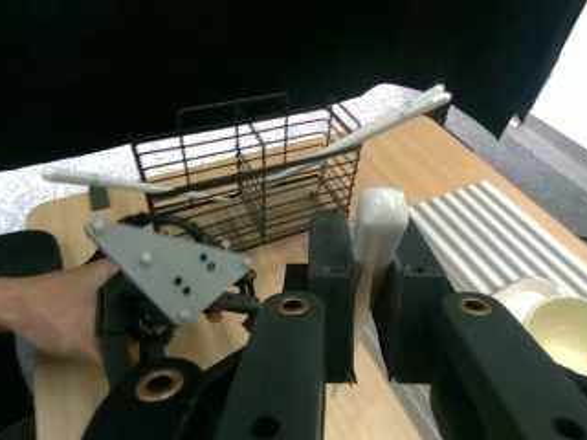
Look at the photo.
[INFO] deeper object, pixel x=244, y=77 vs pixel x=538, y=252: Pixel x=244, y=77.
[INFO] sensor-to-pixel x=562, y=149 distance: 1.64 m.
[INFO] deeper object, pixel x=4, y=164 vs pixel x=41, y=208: Pixel x=4, y=164.
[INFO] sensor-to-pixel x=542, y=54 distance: 1.20 m.
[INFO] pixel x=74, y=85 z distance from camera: 1.12 m.
